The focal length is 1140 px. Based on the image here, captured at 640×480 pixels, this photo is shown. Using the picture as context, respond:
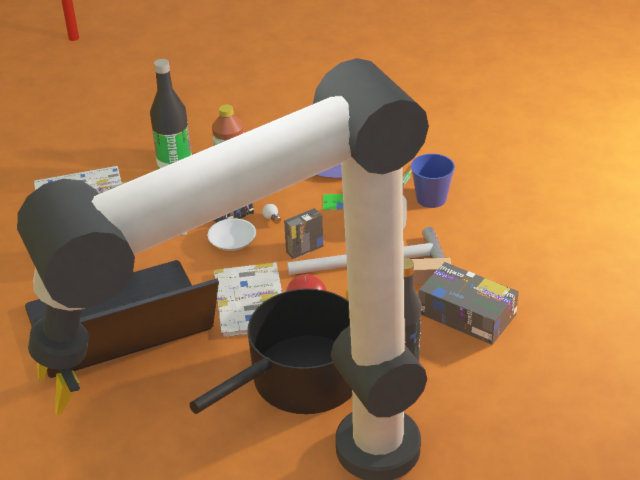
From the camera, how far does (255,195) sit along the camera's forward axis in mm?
1389

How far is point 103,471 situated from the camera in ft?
6.137

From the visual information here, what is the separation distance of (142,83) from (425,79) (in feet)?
2.303

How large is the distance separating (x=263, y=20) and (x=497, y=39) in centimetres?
62.7

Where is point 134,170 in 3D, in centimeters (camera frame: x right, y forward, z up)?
(-41.4, 253.4, 15.5)

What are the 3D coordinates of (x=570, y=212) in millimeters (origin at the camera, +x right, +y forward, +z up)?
(523, 2371, 57)

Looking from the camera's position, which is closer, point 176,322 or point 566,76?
point 176,322

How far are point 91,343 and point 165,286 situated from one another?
0.876 ft

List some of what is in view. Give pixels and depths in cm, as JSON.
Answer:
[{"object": "bowl", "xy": [231, 234], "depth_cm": 234.0}, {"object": "laptop", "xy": [144, 315], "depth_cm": 195.8}]

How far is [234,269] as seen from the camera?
7.356 ft

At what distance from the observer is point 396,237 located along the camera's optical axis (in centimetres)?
156.3

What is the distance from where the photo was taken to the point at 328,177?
2492 millimetres

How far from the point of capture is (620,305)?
214.5cm

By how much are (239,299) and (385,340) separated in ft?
1.832

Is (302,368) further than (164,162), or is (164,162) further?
(164,162)

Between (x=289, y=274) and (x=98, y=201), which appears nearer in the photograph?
(x=98, y=201)

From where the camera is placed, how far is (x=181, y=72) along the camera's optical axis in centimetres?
285.9

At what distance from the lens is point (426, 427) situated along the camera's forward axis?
6.314 ft
